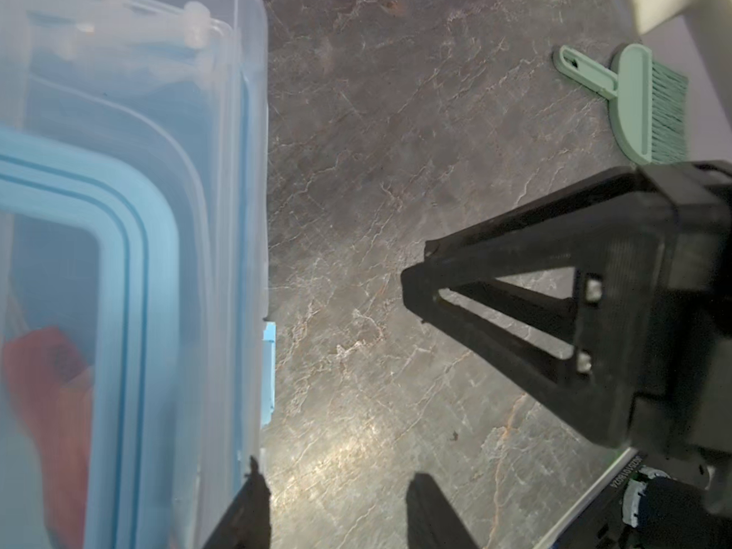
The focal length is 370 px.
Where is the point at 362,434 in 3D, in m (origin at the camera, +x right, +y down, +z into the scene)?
(-0.003, 0.097, 0.241)

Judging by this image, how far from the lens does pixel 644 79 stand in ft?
1.37

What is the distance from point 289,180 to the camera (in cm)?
23.9

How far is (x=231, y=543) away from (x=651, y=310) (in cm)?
10.2

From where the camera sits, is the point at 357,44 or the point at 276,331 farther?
the point at 357,44

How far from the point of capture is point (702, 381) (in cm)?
8.5

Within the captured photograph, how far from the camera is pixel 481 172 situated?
0.32 m

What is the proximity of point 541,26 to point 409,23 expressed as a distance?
0.491 feet

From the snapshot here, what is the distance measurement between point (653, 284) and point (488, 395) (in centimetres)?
21.8

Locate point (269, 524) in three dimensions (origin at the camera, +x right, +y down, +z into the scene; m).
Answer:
(-0.024, 0.057, 0.088)

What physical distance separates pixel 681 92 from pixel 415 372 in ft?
1.42

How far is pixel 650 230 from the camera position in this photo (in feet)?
0.30

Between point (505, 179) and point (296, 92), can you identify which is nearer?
point (296, 92)

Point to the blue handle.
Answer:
(127, 246)

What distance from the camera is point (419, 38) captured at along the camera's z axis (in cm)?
30.2

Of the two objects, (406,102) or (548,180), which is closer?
(406,102)

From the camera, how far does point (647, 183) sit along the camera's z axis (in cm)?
10.8

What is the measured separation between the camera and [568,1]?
0.39 metres
